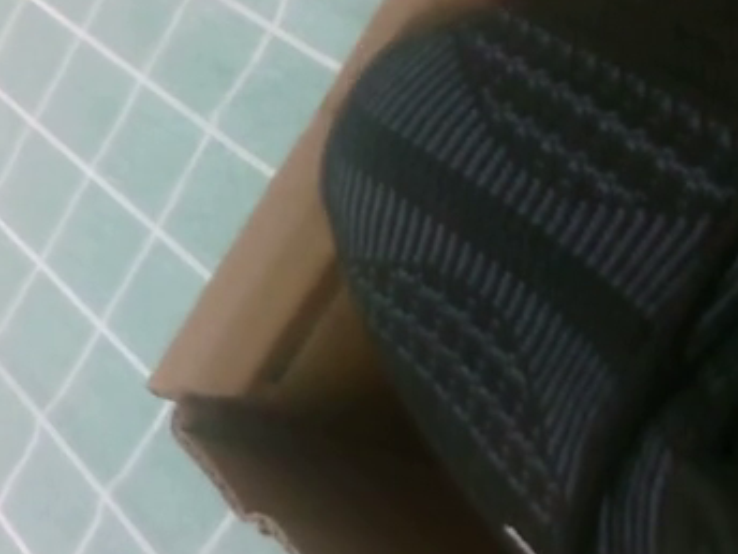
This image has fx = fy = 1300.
Identify whichever of the surface at (50, 132) and the surface at (260, 505) lies farther from the camera.
The surface at (50, 132)
Which is further into the scene, the surface at (239, 205) or the surface at (56, 129)?
The surface at (56, 129)
From where the camera is, is the surface at (254, 33) the more distant one compared to the surface at (318, 278)?
Yes
What's the distance between the surface at (318, 278) and the surface at (239, 205), in m?
Around 0.220 m
Find out if the surface at (140, 374) is farther than 0.24 m from the camera
Yes
